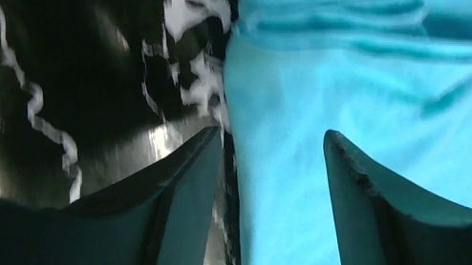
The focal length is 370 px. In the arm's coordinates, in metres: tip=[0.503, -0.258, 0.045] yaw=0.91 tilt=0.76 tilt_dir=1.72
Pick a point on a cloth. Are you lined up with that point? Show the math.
Cloth: at (371, 47)
Where the gripper would land if lowered vertically: (247, 119)
Gap right in the image ≈ 0.066 m
Gap up in the image ≈ 0.026 m
Image right, in the arm's axes = (cos(yaw), sin(yaw)) = (cos(0.91), sin(0.91)) = (0.614, 0.790)
Image up, in the arm's axes = (-sin(yaw), cos(yaw)) = (-0.790, 0.614)
Move = gap right × image right + gap up × image up = 0.066 × (0.614, 0.790) + 0.026 × (-0.790, 0.614) = (0.020, 0.068) m
Goal = tip + move = (0.503, -0.258) + (0.020, 0.068) = (0.523, -0.190) m
Distance to move = √(0.020² + 0.068²) = 0.071 m
Lined up (within 0.02 m)? 0.071 ≥ 0.02, so no
